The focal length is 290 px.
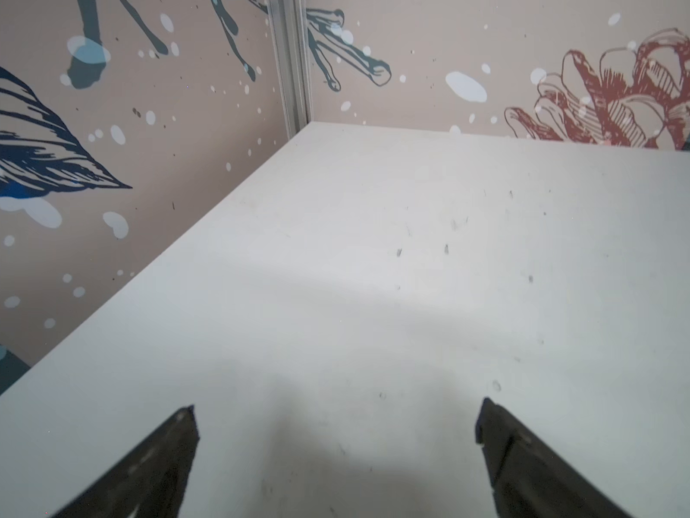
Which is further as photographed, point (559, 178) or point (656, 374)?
point (559, 178)

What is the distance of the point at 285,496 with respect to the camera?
13.5 cm

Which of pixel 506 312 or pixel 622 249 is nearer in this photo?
pixel 506 312

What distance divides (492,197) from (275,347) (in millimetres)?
258

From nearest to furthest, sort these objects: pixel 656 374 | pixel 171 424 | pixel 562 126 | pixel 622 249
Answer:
pixel 171 424 → pixel 656 374 → pixel 622 249 → pixel 562 126

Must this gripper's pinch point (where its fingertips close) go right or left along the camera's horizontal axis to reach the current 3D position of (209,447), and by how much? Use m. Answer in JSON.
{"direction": "left", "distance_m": 0.069}

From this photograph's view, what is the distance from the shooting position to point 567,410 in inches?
6.13

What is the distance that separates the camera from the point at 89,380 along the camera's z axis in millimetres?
180

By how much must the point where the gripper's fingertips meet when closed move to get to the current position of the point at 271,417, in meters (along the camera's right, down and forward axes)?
(-0.039, 0.032, 0.063)

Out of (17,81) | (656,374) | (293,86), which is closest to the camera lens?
(656,374)

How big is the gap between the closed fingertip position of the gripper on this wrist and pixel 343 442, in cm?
6.6

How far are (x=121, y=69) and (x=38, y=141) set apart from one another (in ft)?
0.309

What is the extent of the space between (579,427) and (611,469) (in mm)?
17

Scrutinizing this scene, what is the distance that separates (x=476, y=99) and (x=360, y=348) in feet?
1.349

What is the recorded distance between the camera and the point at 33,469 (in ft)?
0.480

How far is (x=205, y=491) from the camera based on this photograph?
0.137 metres

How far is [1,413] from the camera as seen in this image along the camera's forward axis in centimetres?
16.7

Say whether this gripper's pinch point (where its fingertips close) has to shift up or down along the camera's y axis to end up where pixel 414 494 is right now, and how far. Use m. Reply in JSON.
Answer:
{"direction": "down", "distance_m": 0.051}

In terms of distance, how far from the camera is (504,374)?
171 mm

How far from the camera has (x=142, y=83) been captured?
27.5 cm

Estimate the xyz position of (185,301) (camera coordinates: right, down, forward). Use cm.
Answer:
(-12.4, 3.1, 22.3)

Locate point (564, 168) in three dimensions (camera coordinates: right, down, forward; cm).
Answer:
(25.5, -9.9, 33.8)

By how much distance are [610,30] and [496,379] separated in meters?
0.437

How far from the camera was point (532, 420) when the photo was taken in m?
0.153

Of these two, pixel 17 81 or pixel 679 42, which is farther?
pixel 679 42

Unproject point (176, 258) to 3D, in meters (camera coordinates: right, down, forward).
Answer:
(-0.153, -0.001, 0.260)

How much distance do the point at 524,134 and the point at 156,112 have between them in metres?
0.484
